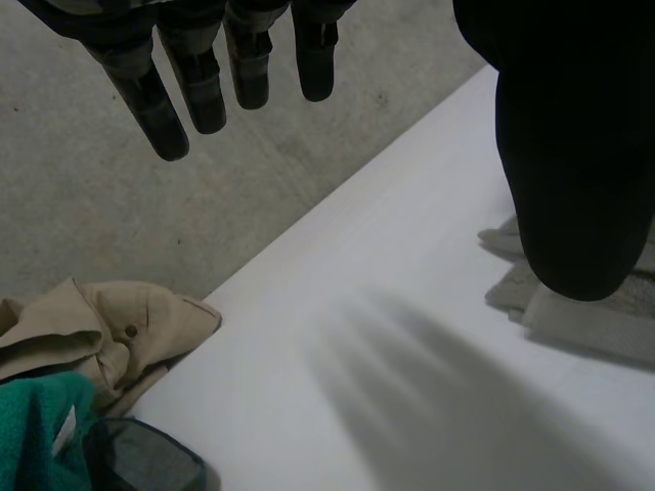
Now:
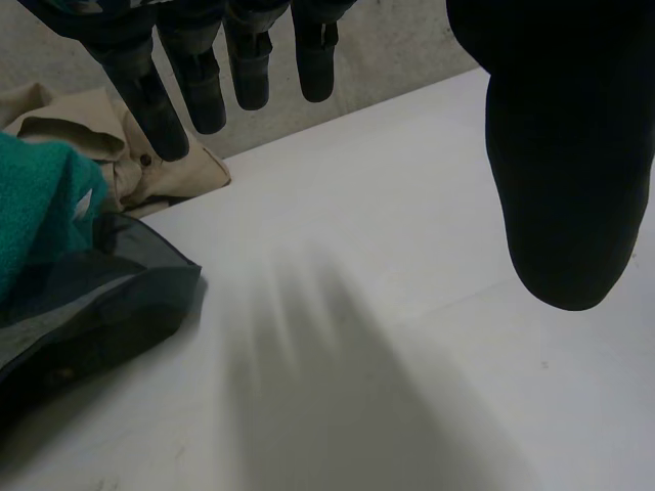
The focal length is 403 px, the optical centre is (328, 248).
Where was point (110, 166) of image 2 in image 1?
[93, 359]
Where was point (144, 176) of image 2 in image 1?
[134, 348]
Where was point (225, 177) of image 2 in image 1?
[214, 319]
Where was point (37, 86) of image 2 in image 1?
[5, 302]
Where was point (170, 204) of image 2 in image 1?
[168, 367]
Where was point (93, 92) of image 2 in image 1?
[61, 287]
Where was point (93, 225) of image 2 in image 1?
[84, 446]
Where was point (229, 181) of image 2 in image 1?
[220, 322]
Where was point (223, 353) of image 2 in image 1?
out of view
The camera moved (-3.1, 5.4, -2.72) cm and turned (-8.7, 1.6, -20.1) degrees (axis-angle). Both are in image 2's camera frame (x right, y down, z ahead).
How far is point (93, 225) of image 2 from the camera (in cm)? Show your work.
Match in image 1: (84, 446)
Lens distortion: small
Corrected for the turn = (84, 446) rotated by (8.7, -1.6, 20.1) degrees = (38, 286)
Parallax in y = 286 - 225 = 61 px
Pixels from centre = 286 - 248 = 38 px
Depth = (focal length × move down - pixels from centre × move ahead) / parallax = (403 × 5.4 - 38 × (-2.72)) / 61 = (2176.2 - (-103.36)) / 61 = 2279.56 / 61 = 37.4 cm
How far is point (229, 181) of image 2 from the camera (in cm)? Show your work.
Match in image 1: (220, 322)
Lens distortion: small
Corrected for the turn = (220, 322) rotated by (8.7, -1.6, 20.1) degrees = (201, 218)
Parallax in y = 218 - 181 = 37 px
Pixels from centre = 218 - 248 = -30 px
Depth = (focal length × move down - pixels from centre × move ahead) / parallax = (403 × 5.4 - (-30) × (-2.72)) / 37 = (2176.2 - 81.6) / 37 = 2094.6 / 37 = 56.6 cm
